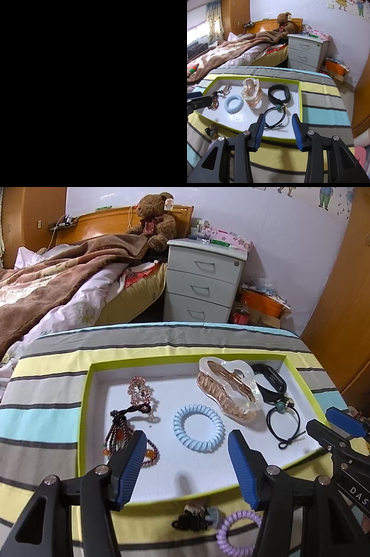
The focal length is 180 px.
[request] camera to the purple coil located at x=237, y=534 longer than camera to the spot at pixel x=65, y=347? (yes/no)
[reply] No
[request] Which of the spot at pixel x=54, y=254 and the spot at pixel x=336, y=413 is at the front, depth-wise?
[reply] That would be the spot at pixel x=336, y=413.
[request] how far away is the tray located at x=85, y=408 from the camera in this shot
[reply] It's about 15.9 cm away.
